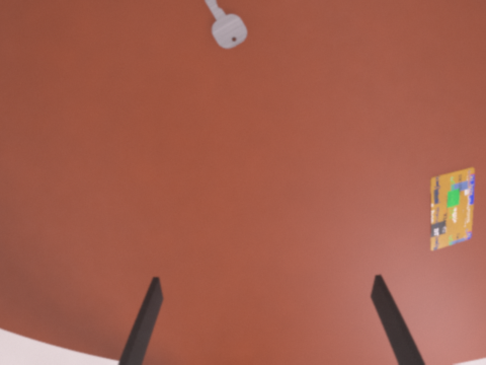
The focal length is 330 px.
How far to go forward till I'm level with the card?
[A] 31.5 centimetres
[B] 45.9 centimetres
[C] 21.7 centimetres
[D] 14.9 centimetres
[D] 14.9 centimetres
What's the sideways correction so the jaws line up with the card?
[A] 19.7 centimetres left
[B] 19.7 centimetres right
[B] 19.7 centimetres right
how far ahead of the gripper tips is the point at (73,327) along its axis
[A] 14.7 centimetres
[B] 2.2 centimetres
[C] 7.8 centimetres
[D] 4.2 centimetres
[A] 14.7 centimetres
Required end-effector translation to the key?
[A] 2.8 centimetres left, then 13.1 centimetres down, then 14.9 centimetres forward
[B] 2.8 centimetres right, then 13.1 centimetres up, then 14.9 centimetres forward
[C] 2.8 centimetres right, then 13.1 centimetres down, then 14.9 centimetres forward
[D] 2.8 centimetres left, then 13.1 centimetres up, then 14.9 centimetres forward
[D] 2.8 centimetres left, then 13.1 centimetres up, then 14.9 centimetres forward
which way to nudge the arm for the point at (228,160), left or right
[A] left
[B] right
[A] left
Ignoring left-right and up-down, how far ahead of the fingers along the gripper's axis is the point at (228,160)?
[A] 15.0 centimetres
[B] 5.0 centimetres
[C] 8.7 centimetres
[A] 15.0 centimetres
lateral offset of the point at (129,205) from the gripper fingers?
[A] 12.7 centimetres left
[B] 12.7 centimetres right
[A] 12.7 centimetres left
